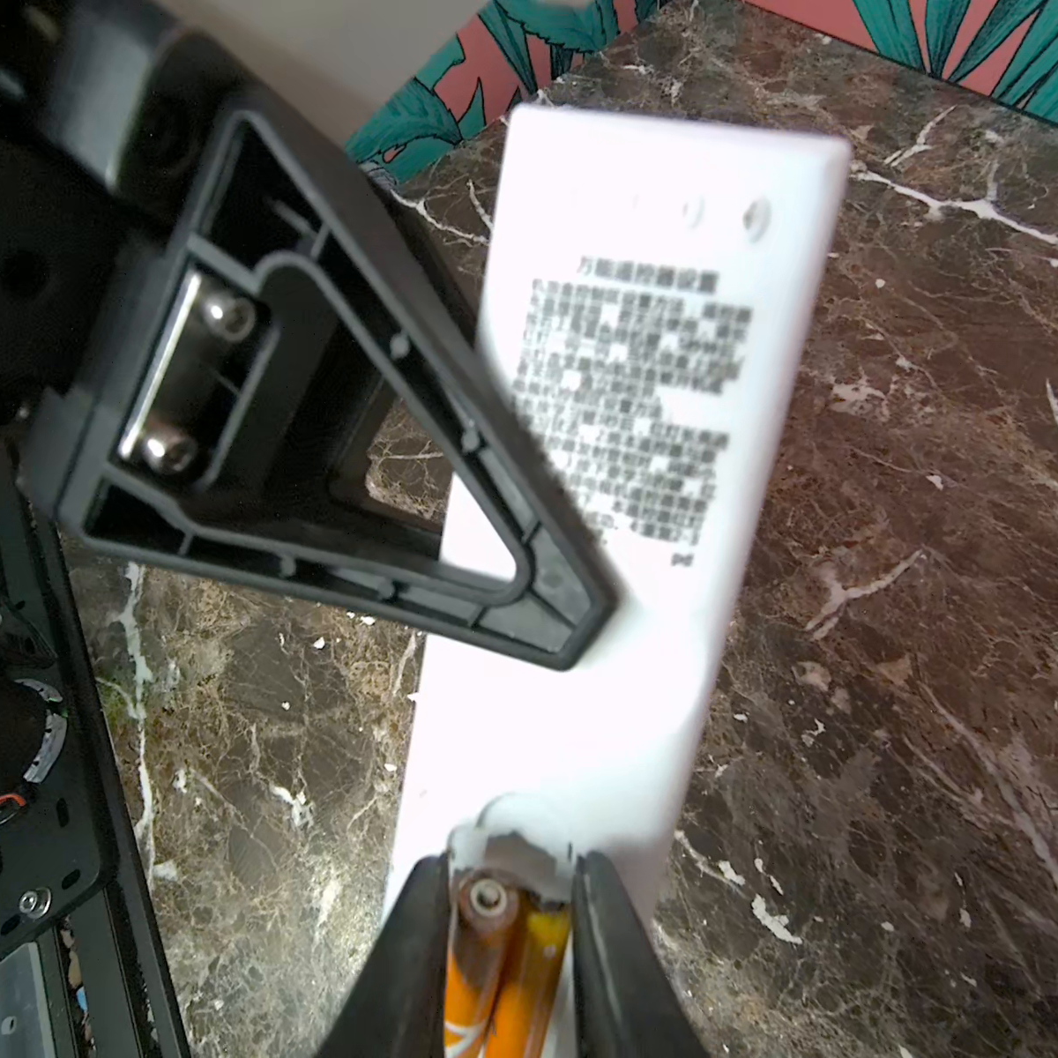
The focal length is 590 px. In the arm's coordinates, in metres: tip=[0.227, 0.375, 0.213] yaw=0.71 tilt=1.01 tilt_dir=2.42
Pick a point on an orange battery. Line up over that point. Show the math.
Orange battery: at (486, 909)
Where the gripper would land: (504, 889)
Gap right in the picture ≈ -0.003 m
Gap up in the picture ≈ -0.002 m
Picture right, in the arm's axes = (cos(yaw), sin(yaw)) = (cos(0.71), sin(0.71)) = (0.758, 0.652)
Picture up, in the arm's axes = (-sin(yaw), cos(yaw)) = (-0.652, 0.758)
Move = gap right × picture right + gap up × picture up = -0.003 × (0.758, 0.652) + (-0.002) × (-0.652, 0.758) = (-0.001, -0.003) m
Goal = tip + move = (0.227, 0.375) + (-0.001, -0.003) = (0.226, 0.372) m
Length of the move = √((-0.001)² + (-0.003)²) = 0.003 m
Lined up before the move (within 0.02 m)? 0.003 < 0.02, so yes
